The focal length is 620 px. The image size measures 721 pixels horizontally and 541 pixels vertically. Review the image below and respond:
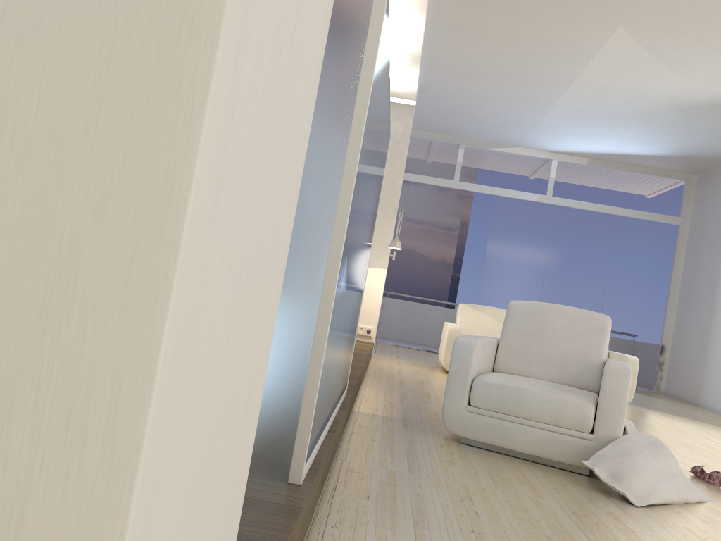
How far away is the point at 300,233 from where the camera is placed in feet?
5.61

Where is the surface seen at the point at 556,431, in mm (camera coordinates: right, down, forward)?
(1002, 822, 3190)

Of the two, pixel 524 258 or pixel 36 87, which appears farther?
pixel 524 258

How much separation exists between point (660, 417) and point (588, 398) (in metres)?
3.89

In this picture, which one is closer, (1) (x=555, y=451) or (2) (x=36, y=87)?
(2) (x=36, y=87)

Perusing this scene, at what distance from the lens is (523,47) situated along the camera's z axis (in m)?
6.60

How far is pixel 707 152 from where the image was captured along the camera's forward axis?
351 inches

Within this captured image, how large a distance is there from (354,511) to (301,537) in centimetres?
46

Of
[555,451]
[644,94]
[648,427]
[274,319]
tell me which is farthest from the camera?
[644,94]

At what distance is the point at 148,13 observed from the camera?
1.23 ft

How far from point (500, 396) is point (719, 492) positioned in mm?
1260

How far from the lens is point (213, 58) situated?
14.6 inches

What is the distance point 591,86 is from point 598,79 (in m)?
0.21

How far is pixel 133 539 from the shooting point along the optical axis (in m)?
0.37

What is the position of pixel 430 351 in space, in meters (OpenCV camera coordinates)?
(1.15, 1.33, 10.22)

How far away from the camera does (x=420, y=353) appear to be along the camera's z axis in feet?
31.7

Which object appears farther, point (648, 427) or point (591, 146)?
point (591, 146)

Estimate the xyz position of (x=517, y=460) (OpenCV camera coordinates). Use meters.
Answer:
(0.81, 0.98, 3.22)

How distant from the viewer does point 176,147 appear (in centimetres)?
37

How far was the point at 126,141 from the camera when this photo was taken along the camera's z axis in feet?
1.22

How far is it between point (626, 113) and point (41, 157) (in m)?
8.62

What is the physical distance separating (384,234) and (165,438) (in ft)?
24.3

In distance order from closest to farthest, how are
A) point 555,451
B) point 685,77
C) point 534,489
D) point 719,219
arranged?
point 534,489 → point 555,451 → point 685,77 → point 719,219
